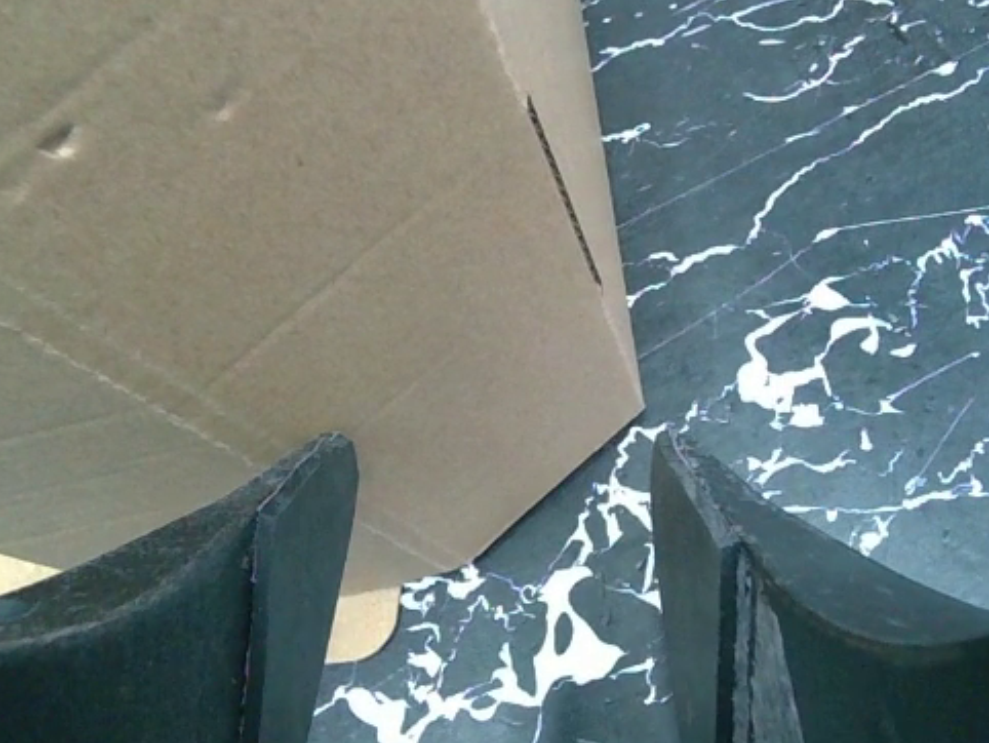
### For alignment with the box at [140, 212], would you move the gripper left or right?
left

